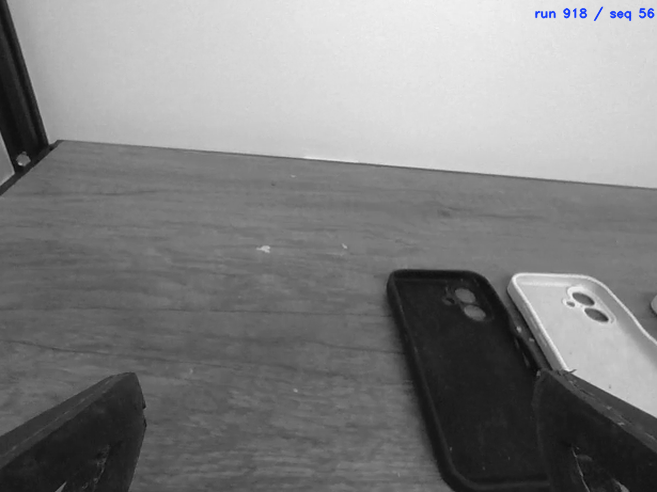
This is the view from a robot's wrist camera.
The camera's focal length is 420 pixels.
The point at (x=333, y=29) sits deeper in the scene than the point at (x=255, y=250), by 3.8 inches.
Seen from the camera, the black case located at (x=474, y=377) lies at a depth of 9.4 inches.
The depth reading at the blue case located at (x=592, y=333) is 11.0 inches.
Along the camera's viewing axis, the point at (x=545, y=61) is 17.5 inches out.
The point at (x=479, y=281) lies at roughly 12.0 inches from the camera.
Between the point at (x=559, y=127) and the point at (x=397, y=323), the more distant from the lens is the point at (x=559, y=127).
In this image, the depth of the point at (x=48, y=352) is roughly 8.8 inches.
